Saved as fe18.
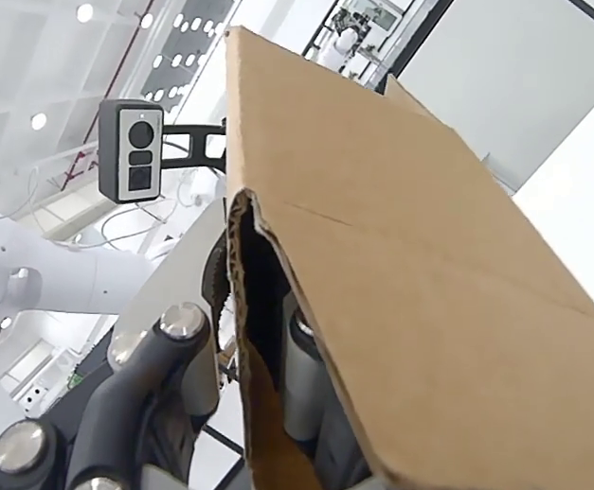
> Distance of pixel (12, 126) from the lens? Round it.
5.3m
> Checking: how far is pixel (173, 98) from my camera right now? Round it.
6.6m
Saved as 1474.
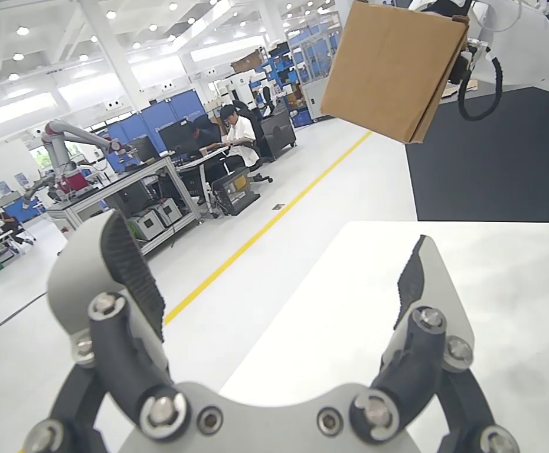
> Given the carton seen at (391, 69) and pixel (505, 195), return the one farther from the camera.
pixel (505, 195)
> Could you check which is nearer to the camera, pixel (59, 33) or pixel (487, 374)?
pixel (487, 374)
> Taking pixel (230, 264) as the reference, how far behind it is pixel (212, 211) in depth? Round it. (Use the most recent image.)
1.1m
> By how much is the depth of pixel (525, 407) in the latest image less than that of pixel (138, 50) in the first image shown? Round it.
6.0m
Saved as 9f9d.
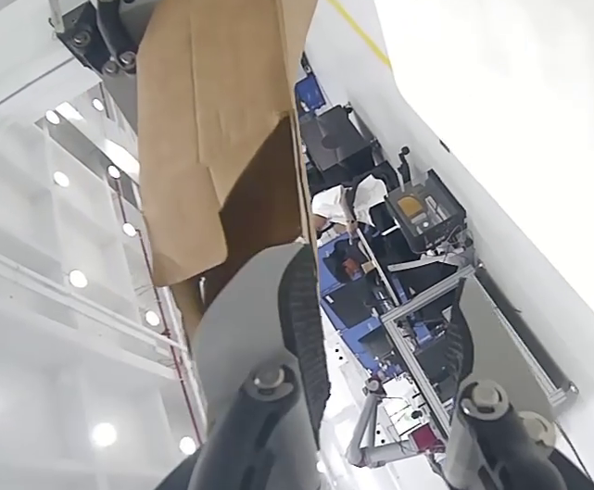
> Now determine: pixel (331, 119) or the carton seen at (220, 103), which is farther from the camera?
pixel (331, 119)
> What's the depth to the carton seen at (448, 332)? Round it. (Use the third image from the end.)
0.1m
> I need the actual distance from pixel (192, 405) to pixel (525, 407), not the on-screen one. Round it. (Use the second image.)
0.6m
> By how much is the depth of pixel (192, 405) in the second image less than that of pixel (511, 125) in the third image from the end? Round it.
0.8m
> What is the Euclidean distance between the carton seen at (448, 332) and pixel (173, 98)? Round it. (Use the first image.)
7.2m
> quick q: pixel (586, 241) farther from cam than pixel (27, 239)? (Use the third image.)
no
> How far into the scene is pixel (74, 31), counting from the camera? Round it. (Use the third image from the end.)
5.2m
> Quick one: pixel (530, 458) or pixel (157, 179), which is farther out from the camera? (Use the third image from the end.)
pixel (157, 179)
